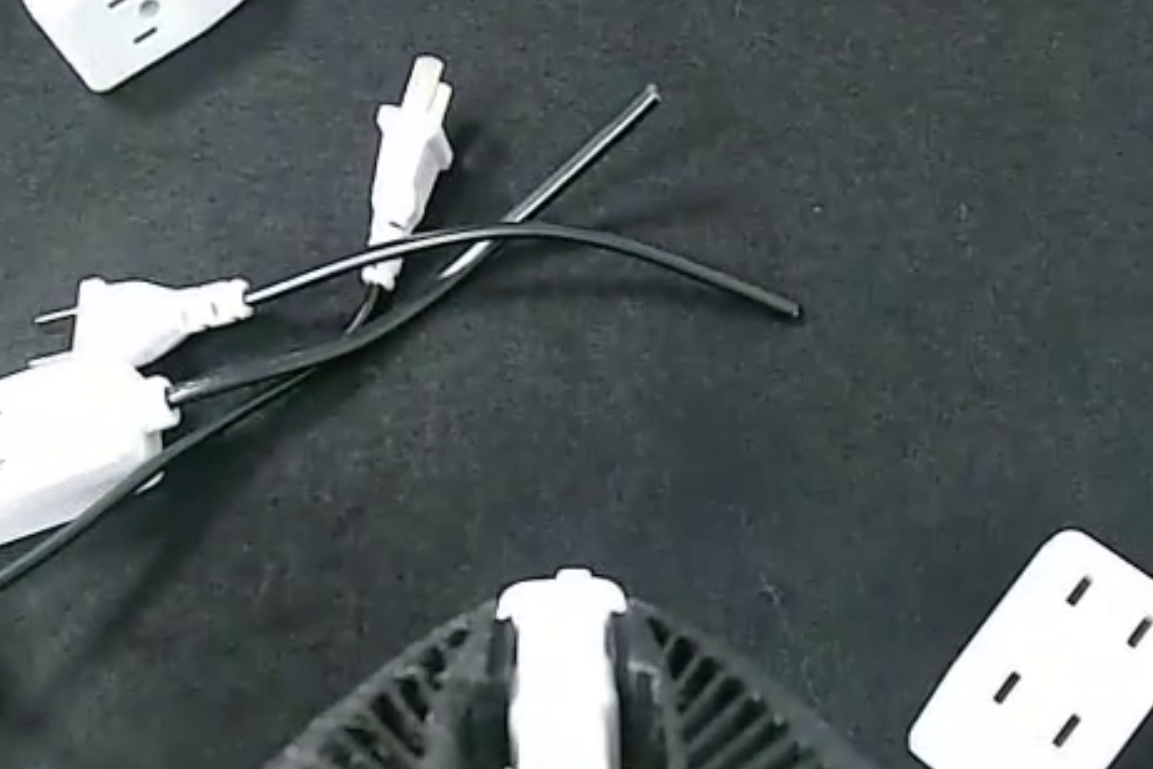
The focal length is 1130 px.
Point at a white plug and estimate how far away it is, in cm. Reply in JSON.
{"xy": [567, 722], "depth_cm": 12.0}
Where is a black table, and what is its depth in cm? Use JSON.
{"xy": [1141, 205], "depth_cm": 24.7}
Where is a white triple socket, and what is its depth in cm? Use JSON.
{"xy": [1059, 682], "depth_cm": 19.2}
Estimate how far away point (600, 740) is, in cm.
12.0
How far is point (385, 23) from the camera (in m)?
0.297
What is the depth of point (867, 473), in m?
0.234
